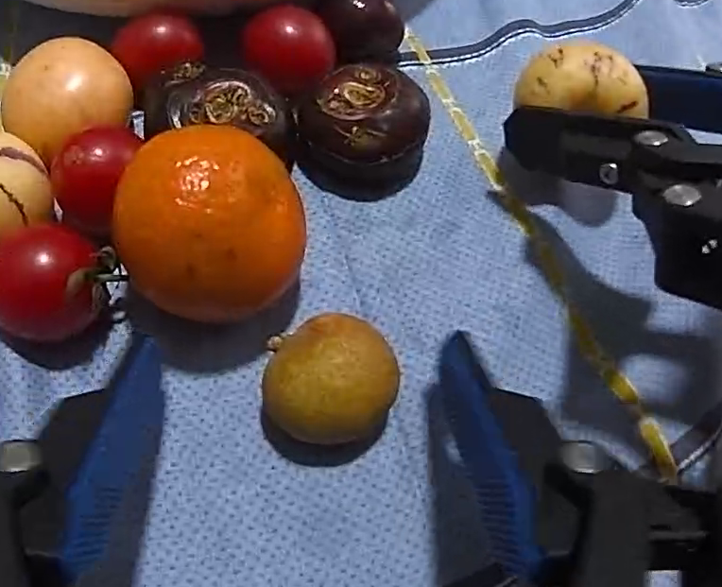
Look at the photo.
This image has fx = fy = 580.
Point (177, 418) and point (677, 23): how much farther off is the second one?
10.6 cm
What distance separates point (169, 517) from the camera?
11.7 cm
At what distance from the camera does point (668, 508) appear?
7.6 cm
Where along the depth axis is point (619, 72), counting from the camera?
14.3 cm
